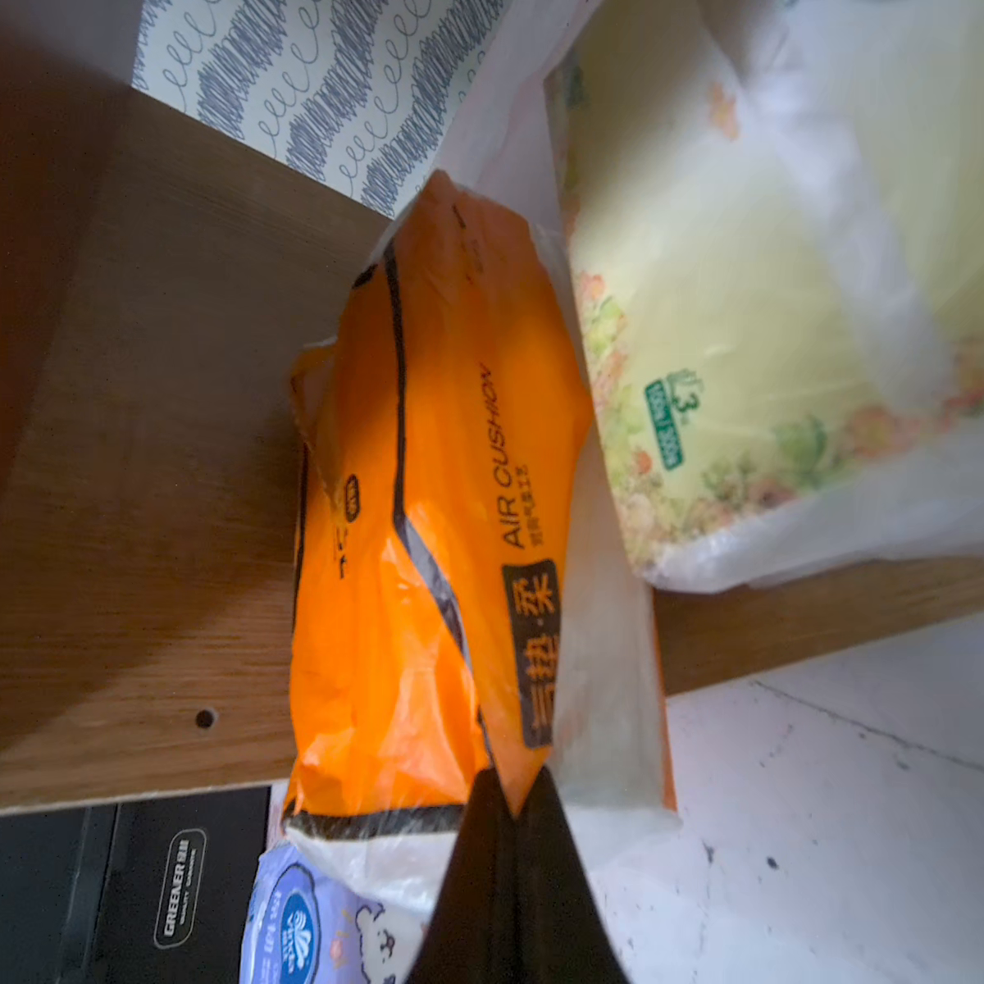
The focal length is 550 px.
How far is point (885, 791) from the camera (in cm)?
11.4
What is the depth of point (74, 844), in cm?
33.7
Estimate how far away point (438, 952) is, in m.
0.060
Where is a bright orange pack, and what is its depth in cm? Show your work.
Position in the image: (444, 425)
Opposite edges: (435, 829), (445, 176)
Span in pixels = sqrt((445 - 435)^2 + (829 - 176)^2) = 653 px
Actual span ≈ 13.8 cm
Distance from the camera = focal length * actual span / span in pixels = 550 * 13.8 / 653 = 11.6 cm
